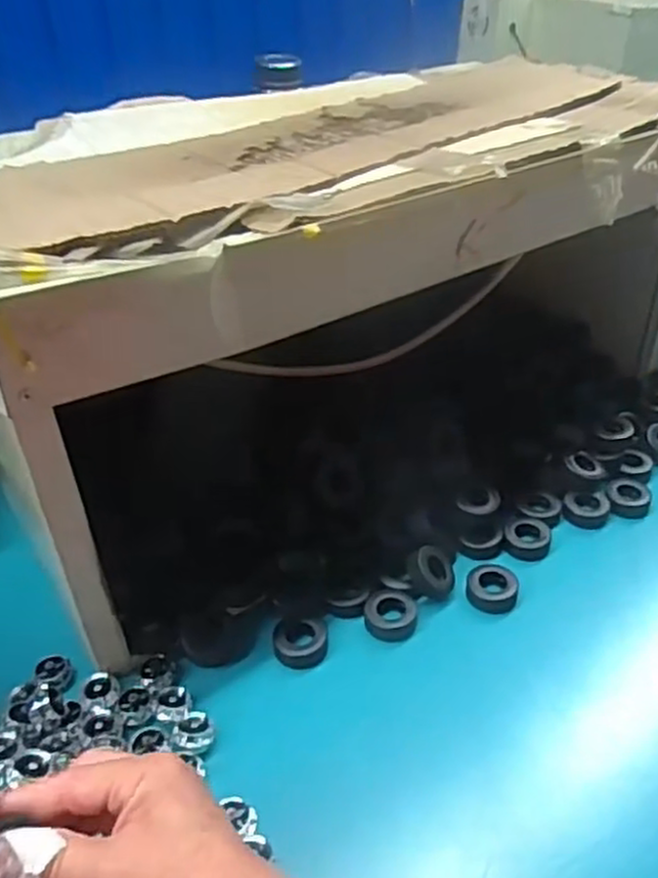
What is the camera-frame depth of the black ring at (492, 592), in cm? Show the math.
Opposite edges: (465, 589), (518, 589)
Actual size across the view ≈ 3.9 cm
Apparent size = 518 − 465 = 53 px
Focal length ≈ 720 px
Distance from the camera = focal length × actual size / apparent size = 720 × 3.9 / 53 = 53.0 cm
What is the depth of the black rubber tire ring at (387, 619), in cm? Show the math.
Opposite edges: (363, 615), (418, 615)
Actual size across the view ≈ 3.8 cm
Apparent size = 418 − 363 = 55 px
Distance from the camera = focal length × actual size / apparent size = 720 × 3.8 / 55 = 49.7 cm
